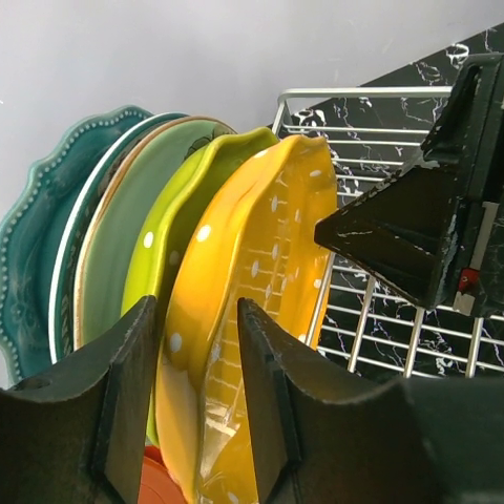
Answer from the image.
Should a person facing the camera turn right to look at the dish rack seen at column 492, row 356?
no
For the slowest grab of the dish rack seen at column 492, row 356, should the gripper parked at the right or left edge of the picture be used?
left
